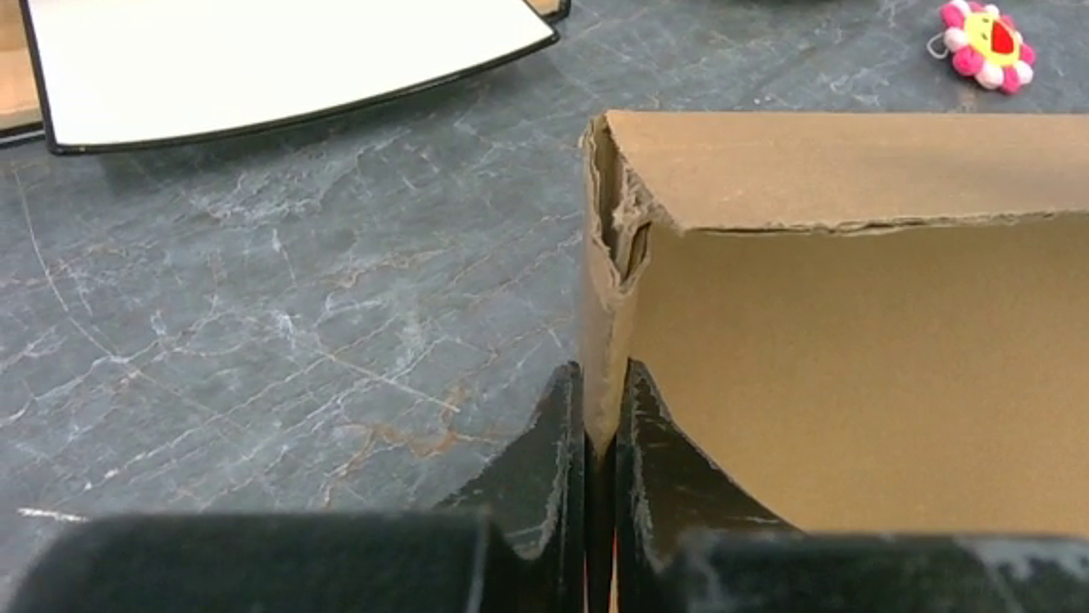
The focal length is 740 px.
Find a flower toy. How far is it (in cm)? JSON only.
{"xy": [989, 52], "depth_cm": 43.4}
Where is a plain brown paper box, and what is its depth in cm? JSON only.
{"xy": [917, 320], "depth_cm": 19.5}
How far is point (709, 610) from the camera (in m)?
0.032
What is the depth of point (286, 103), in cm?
31.3
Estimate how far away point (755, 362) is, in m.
0.188
